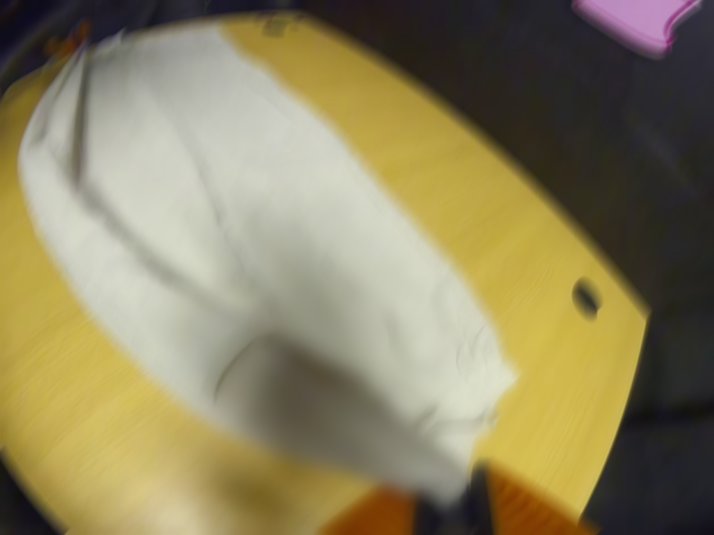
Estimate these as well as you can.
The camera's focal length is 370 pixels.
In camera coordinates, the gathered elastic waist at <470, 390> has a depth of 26 centimeters.
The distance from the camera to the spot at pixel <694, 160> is 32 centimeters.
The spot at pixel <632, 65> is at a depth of 33 centimeters.
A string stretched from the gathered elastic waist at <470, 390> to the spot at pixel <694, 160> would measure 47 centimeters.
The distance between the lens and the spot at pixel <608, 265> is 51 centimeters.
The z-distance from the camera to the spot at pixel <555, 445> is 26 centimeters.
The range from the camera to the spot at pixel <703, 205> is 33 centimeters.
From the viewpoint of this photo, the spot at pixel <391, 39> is 58 centimeters away.
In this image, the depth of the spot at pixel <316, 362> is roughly 24 centimeters.
